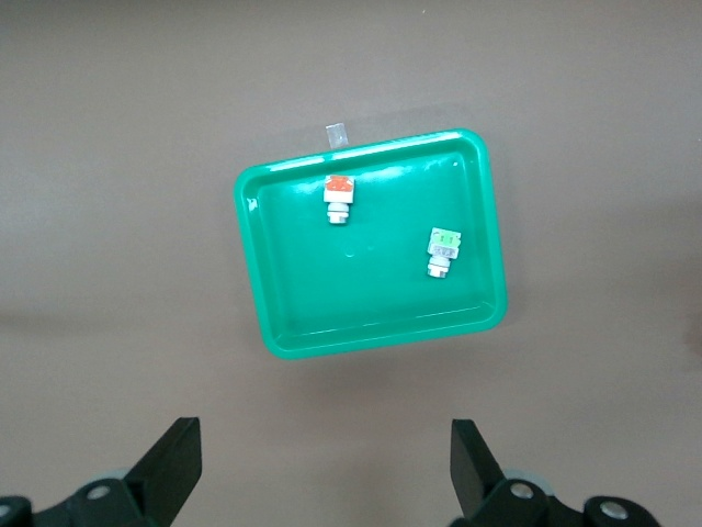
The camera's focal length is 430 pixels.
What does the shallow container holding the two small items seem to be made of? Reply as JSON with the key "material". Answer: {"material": "plastic"}
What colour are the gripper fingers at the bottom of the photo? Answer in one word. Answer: Black
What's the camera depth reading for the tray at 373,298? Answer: 59.3 cm
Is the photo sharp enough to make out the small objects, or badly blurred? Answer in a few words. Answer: Sharp enough to make out
